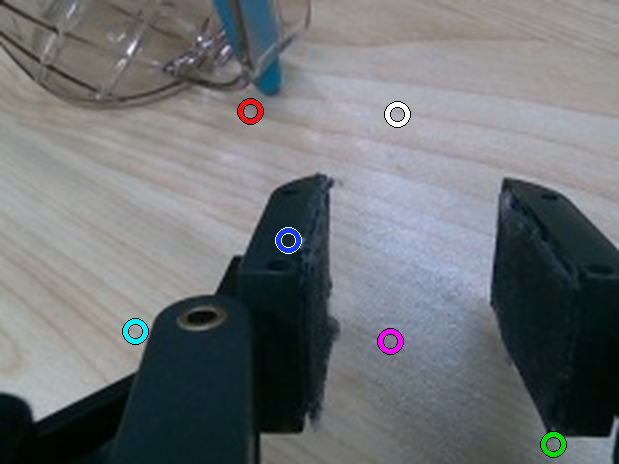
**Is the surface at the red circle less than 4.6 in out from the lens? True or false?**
False

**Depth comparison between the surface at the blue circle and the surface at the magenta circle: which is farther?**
The surface at the magenta circle

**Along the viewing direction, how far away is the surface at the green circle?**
4.0 in

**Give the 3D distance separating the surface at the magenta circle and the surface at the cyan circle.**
2.1 in

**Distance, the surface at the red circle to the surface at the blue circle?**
3.1 in

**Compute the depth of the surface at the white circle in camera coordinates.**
5.7 in

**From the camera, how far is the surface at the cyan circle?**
5.0 in

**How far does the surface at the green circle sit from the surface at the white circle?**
3.3 in

